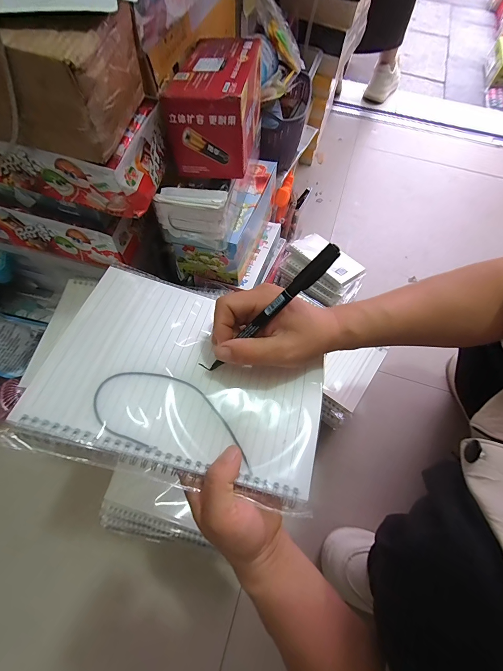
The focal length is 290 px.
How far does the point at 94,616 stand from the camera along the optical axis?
0.441 metres

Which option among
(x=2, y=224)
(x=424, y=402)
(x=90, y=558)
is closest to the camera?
(x=2, y=224)

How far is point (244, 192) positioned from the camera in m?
0.474

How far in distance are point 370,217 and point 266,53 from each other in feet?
1.569

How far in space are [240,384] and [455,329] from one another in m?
0.215

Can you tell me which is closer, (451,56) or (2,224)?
(2,224)

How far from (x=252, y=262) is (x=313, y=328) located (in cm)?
30.5

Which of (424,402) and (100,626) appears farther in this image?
(424,402)

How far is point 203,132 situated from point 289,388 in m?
0.307

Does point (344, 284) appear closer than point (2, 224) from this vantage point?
No

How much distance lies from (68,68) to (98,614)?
2.208 feet

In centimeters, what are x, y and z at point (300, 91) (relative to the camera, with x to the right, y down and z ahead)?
(10.1, -50.5, 60.0)

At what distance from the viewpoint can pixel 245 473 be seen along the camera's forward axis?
245 mm

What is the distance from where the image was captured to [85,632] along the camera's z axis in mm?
428

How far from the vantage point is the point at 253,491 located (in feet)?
0.791

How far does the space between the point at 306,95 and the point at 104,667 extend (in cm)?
103.3

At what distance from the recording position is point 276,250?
2.119ft

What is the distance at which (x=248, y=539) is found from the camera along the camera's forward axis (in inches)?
8.73

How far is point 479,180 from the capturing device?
0.915m

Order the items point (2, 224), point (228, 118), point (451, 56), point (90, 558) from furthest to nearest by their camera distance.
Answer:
1. point (451, 56)
2. point (90, 558)
3. point (2, 224)
4. point (228, 118)

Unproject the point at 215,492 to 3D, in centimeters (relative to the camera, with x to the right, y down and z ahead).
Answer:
(-2.7, 11.8, 21.9)

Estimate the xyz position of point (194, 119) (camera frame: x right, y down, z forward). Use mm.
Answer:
(-64, -243, 325)

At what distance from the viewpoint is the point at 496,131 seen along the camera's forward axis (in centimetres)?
103.4
